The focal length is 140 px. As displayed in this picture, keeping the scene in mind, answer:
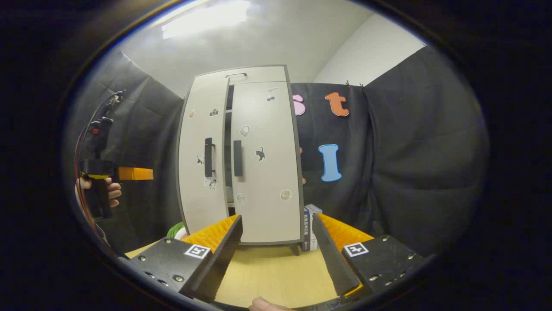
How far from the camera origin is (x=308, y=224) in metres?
0.590

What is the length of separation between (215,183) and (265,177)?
0.642ft

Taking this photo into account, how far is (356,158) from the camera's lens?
99.5 cm

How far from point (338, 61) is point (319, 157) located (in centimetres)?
173.6

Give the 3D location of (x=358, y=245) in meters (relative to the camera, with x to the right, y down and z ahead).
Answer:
(0.054, 0.066, 0.062)

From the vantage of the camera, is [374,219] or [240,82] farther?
[374,219]

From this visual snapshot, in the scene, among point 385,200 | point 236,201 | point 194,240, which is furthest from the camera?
point 385,200

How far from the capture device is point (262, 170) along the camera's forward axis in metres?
0.515

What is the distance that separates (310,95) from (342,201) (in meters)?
1.069

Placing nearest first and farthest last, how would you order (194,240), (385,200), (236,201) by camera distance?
(194,240)
(236,201)
(385,200)

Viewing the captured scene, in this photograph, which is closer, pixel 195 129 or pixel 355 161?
pixel 195 129

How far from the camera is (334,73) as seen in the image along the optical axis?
155.0 cm

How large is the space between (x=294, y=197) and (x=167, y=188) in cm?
114.7

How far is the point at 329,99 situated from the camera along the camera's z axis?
1066 mm

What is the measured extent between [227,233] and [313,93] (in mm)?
1303

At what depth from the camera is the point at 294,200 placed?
50.9 centimetres

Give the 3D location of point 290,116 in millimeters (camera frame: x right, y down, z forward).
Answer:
(57, -200, 555)

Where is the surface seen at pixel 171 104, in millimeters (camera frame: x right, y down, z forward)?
(-1106, -651, 1031)

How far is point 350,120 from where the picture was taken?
103.5 centimetres

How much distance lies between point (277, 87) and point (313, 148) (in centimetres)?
62.0

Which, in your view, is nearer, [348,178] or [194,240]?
[194,240]

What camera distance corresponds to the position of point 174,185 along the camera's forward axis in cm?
99.0

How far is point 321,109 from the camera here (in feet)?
3.508
